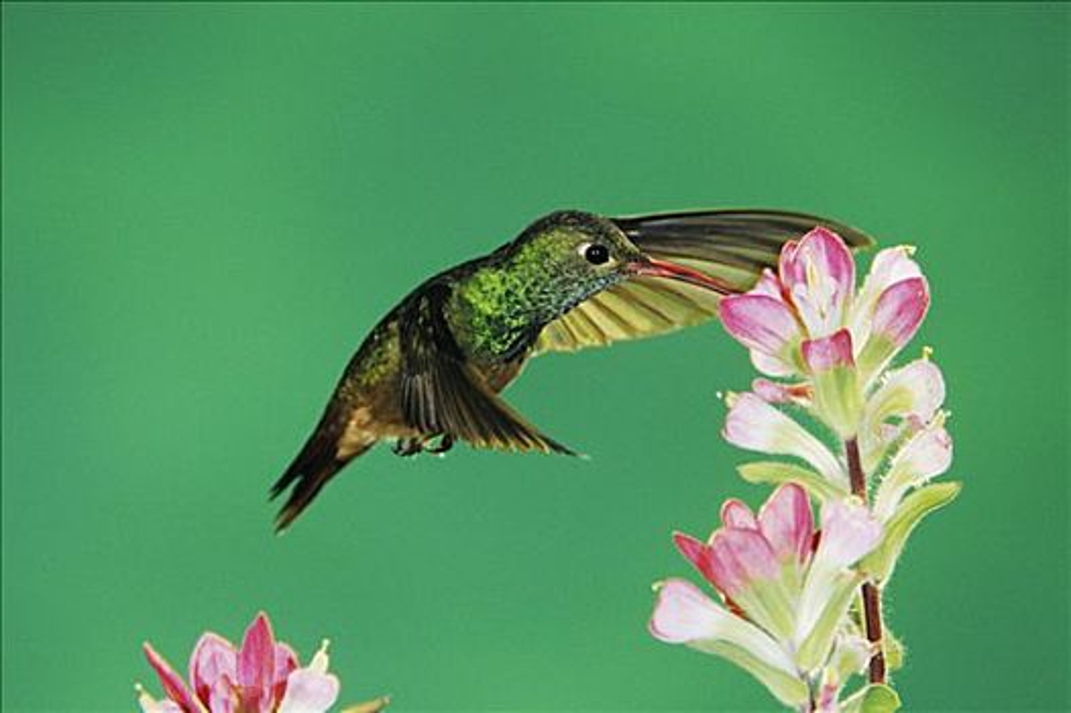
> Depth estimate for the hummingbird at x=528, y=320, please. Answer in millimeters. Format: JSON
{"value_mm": 524}
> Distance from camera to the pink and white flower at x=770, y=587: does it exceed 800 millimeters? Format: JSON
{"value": false}
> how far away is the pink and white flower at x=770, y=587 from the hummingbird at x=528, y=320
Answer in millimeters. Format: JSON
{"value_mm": 155}
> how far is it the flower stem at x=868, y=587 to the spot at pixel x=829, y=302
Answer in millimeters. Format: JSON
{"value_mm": 49}
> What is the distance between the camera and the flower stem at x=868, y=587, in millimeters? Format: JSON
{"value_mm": 383}
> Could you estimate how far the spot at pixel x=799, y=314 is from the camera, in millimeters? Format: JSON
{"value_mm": 395}
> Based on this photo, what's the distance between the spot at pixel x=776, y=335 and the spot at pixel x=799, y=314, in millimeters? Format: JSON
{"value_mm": 5}
